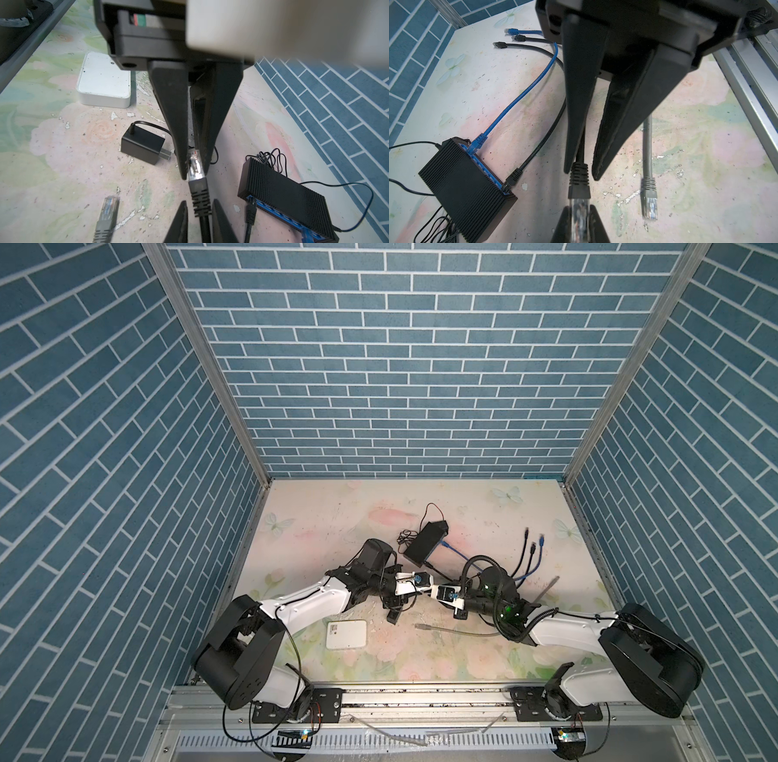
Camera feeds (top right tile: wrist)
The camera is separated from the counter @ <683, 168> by 168 mm.
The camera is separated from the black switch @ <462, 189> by 196 mm.
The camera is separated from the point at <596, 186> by 185 mm.
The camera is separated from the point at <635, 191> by 172 mm.
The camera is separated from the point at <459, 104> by 339 mm.
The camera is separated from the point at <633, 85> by 70 mm.
